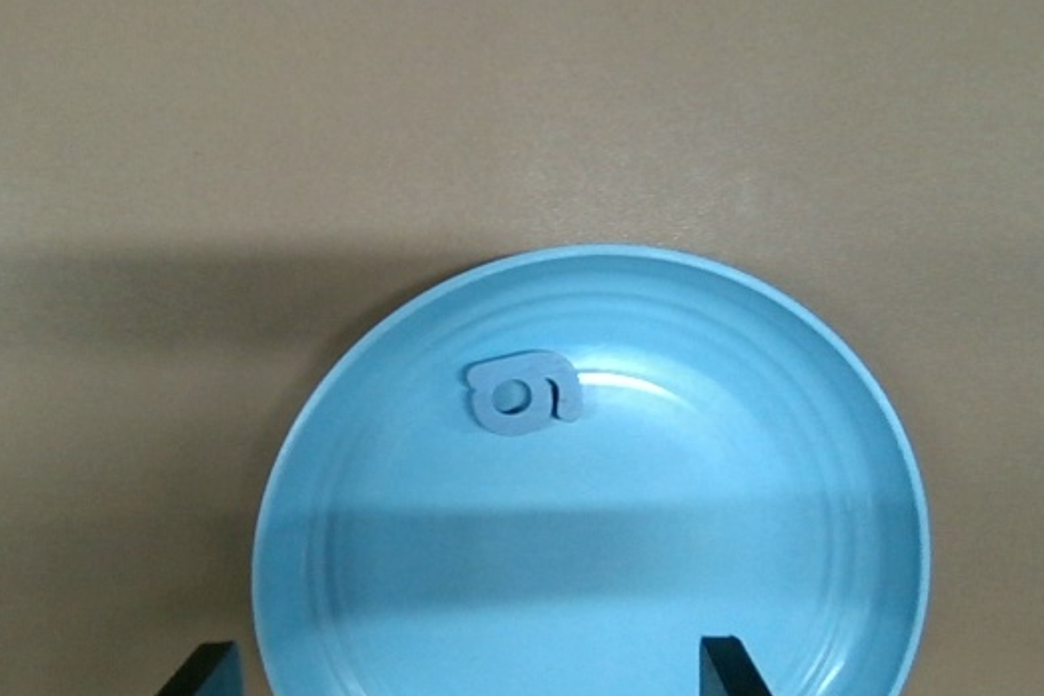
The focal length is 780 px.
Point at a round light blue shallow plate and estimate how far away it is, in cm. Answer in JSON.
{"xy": [485, 602], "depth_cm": 24.2}
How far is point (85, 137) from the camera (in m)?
0.220
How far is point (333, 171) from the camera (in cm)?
22.6
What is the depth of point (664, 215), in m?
0.234
